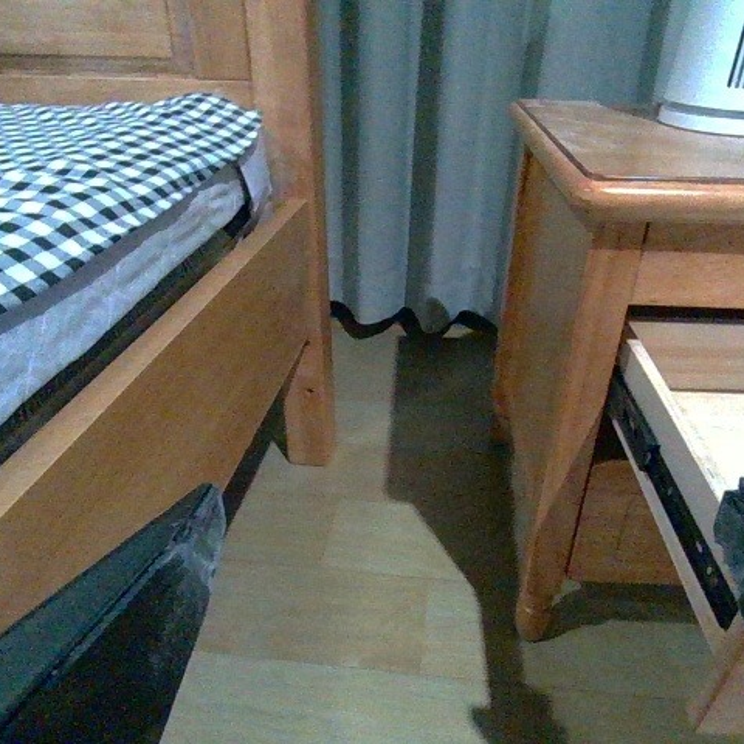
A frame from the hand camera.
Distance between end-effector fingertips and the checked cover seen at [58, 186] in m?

0.354 m

